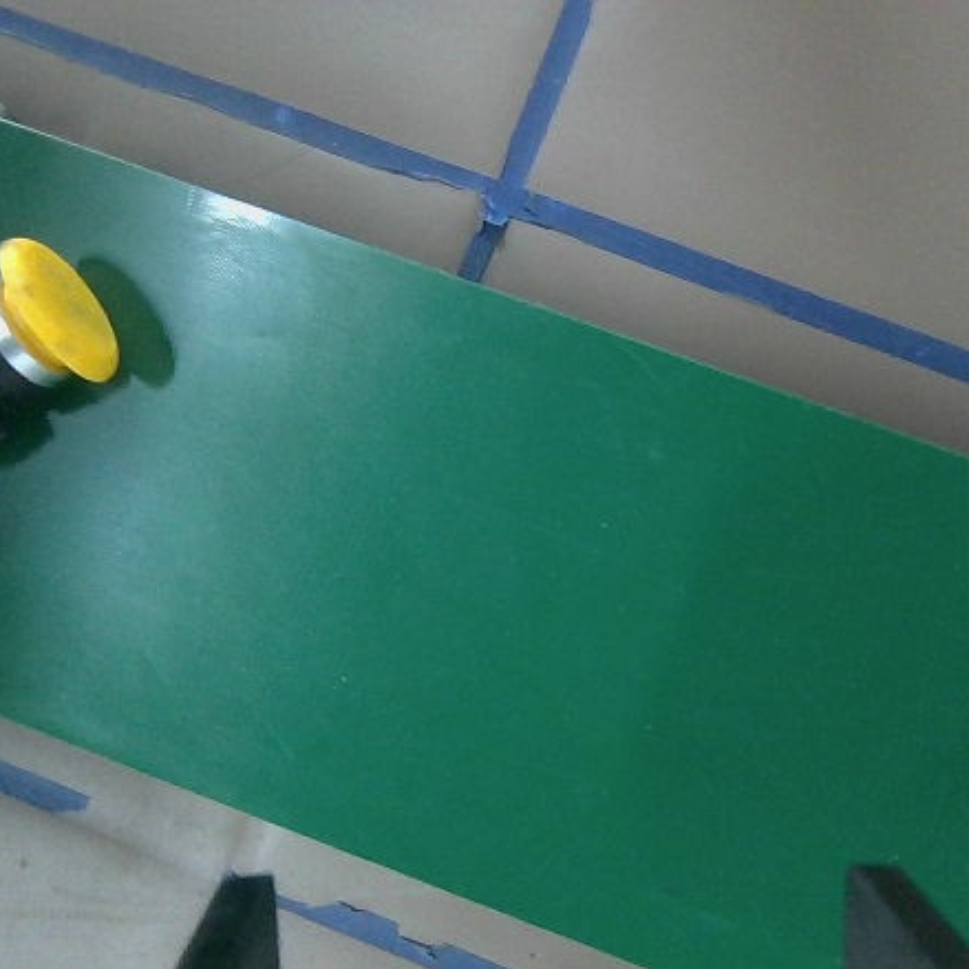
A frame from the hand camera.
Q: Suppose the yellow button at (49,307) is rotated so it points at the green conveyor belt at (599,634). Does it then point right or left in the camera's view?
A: right
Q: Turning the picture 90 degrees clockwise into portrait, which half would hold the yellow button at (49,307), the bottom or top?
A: top
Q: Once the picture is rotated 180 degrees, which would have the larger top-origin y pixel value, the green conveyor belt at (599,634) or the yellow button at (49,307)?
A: the yellow button
